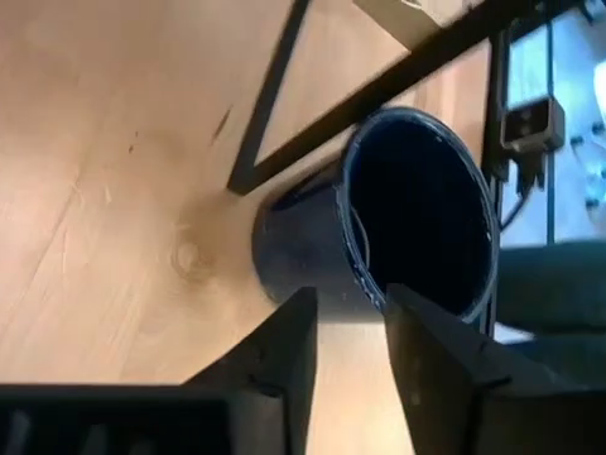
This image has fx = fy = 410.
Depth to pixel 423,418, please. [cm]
Pixel 423,418 lies at roughly 7.2 cm from the camera.

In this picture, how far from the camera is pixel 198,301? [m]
Pixel 198,301 is at a depth of 0.207 m.

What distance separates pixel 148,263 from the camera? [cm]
The camera is separated from pixel 148,263 by 19.6 cm.

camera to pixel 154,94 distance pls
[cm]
Along the camera's viewing axis, pixel 154,94 is 21.4 cm out.

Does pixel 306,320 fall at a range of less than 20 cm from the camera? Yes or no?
yes

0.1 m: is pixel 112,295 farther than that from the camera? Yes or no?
yes

